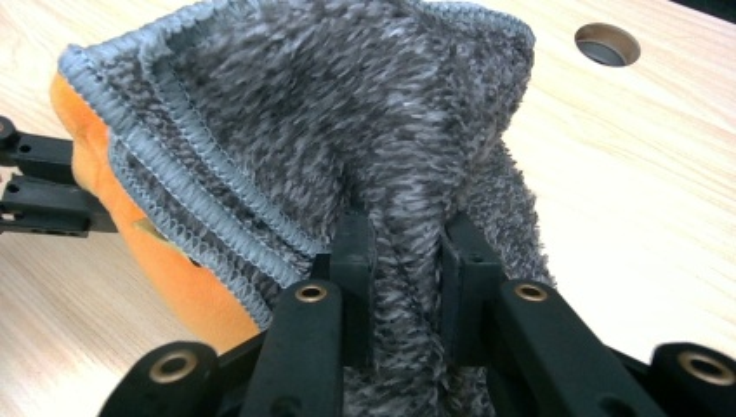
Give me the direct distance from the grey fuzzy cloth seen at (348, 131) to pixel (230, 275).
43 mm
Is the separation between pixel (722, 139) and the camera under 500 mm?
yes
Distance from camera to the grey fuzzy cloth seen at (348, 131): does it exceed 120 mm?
no
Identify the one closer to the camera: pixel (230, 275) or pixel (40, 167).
pixel (230, 275)
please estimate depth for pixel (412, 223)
86 mm
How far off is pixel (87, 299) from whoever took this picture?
199 mm
